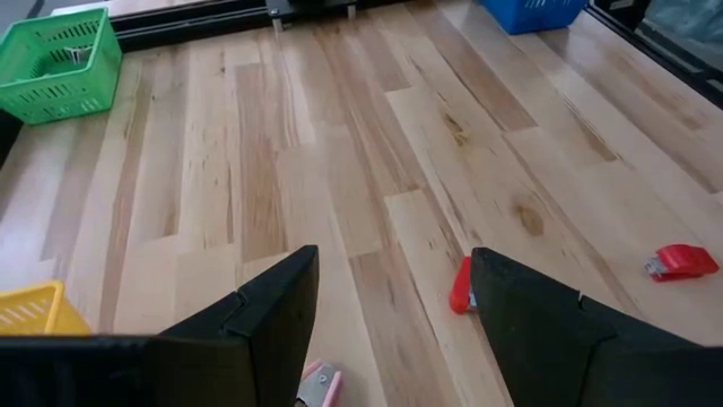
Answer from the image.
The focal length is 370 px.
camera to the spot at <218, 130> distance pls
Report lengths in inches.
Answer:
~15.4 in.
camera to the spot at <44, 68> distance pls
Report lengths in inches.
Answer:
~18.4 in.
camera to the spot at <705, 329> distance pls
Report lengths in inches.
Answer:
~9.6 in.
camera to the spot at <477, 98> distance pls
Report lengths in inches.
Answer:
~15.8 in.
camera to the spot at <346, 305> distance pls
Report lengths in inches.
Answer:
~10.5 in.
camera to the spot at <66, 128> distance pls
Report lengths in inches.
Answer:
~16.0 in.
